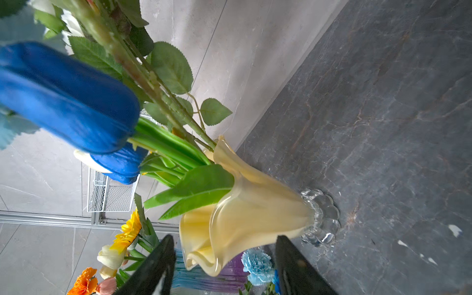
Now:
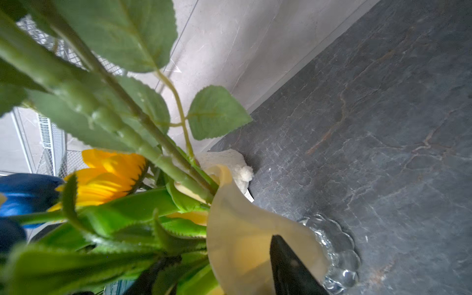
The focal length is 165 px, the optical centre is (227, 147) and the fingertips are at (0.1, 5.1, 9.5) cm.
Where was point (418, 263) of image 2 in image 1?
[371, 196]
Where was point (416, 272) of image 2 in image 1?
[372, 203]
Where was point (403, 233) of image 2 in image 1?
[359, 180]
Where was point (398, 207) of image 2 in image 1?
[353, 163]
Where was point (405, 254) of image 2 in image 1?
[363, 193]
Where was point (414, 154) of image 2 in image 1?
[354, 126]
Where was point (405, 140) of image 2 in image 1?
[347, 119]
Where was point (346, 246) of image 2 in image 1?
[327, 204]
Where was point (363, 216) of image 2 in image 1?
[335, 178]
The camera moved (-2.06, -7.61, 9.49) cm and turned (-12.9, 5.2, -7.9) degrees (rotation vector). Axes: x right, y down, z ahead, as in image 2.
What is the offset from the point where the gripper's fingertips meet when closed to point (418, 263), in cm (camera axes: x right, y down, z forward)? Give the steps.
Same point in image 1: (371, 196)
Lens distortion: small
Without the rotation = (371, 196) rotated by (12.9, -5.2, 7.9) degrees = (336, 172)
Parallax in y = 172 - 263 = -91 px
Pixels from centre = 172 - 147 = 25 px
Depth = (focal length * move down - pixels from centre * move ahead) / parallax = (165 * (-7.61) - 25 * 9.49) / (-91) = (-1255.65 - 237.25) / (-91) = -1492.9 / (-91) = 16.4 cm
Right of the camera ~ 19.0 cm
Down from the camera ~ 10.7 cm
Offset = (right, down, depth) - fingertips = (19.0, 10.7, 16.4) - (0.1, 5.1, 9.5) = (18.9, 5.6, 6.9) cm
Between the fingers? no
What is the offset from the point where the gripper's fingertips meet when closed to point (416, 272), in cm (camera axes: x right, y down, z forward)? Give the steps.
Same point in image 1: (372, 203)
Lens distortion: small
Without the rotation = (372, 203) rotated by (12.9, -5.2, 7.9) degrees = (335, 177)
Parallax in y = 177 - 272 = -95 px
Pixels from centre = 177 - 147 = 30 px
Depth = (focal length * move down - pixels from centre * move ahead) / parallax = (165 * (-7.61) - 30 * 9.49) / (-95) = (-1255.65 - 284.7) / (-95) = -1540.35 / (-95) = 16.2 cm
Right of the camera ~ 18.6 cm
Down from the camera ~ 11.4 cm
Offset = (right, down, depth) - fingertips = (18.6, 11.4, 16.2) - (0.1, 5.1, 9.5) = (18.5, 6.3, 6.7) cm
Between the fingers? no
